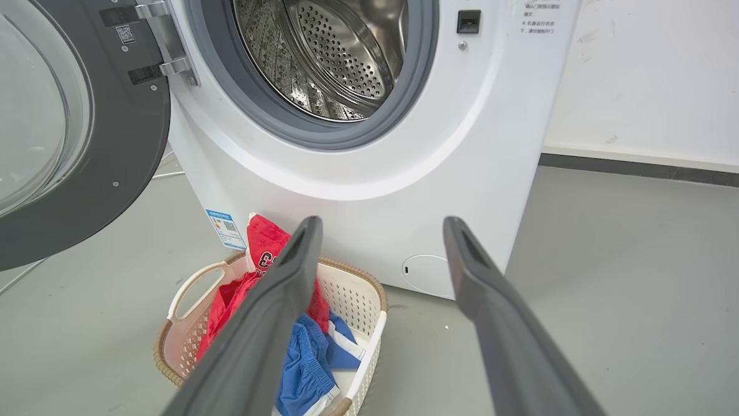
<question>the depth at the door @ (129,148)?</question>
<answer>approximately 18 inches</answer>
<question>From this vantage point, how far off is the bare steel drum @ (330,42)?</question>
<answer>approximately 29 inches</answer>
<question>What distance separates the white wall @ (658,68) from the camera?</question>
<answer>approximately 28 inches</answer>
